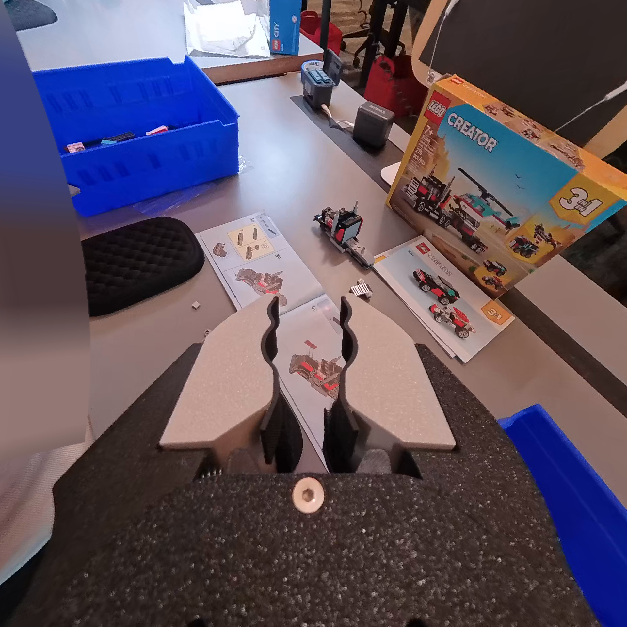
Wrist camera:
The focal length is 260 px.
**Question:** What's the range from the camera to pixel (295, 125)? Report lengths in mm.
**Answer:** 603 mm

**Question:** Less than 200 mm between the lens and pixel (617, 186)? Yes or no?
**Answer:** no

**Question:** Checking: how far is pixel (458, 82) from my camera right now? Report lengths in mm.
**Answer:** 347 mm

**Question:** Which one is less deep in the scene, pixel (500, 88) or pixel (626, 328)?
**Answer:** pixel (500, 88)

